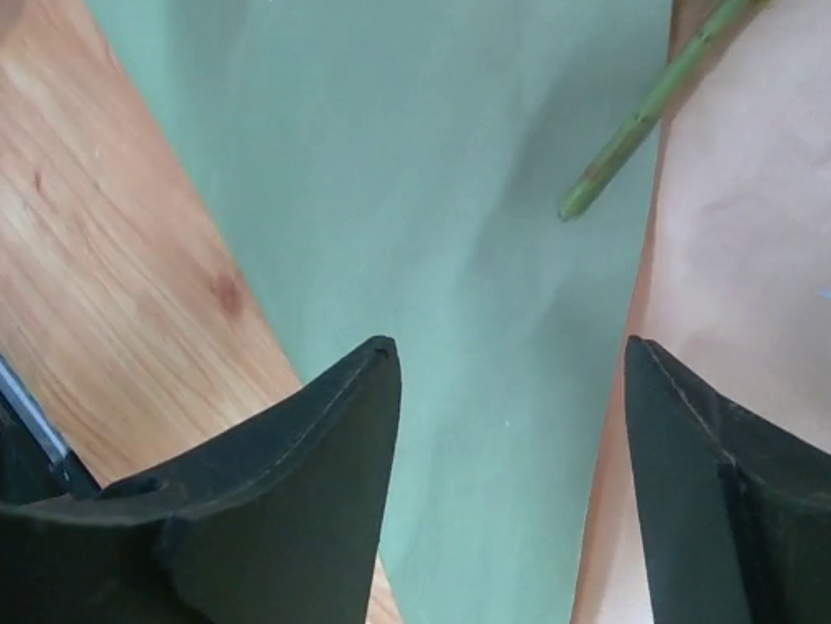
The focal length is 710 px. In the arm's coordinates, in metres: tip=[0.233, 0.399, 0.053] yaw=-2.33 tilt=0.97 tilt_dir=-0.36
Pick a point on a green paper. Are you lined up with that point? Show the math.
Green paper: at (387, 38)
Where the gripper would land if lowered vertically: (560, 338)
Offset right in the image: about -0.055 m
Offset up in the image: about 0.086 m
Image right, in the arm's axes = (cos(yaw), sin(yaw)) = (cos(-2.33), sin(-2.33)) = (-0.688, -0.725)
Image up, in the arm's axes = (-sin(yaw), cos(yaw)) = (0.725, -0.688)
Move = offset right * image right + offset up * image up = -0.055 * (-0.688, -0.725) + 0.086 * (0.725, -0.688) = (0.100, -0.019) m
New position = tip + move = (0.233, 0.399) + (0.100, -0.019) = (0.333, 0.380) m
Length of the move = sqrt(0.100^2 + (-0.019)^2) = 0.102 m
Lined up (within 0.02 m)? 0.102 >= 0.02, so no
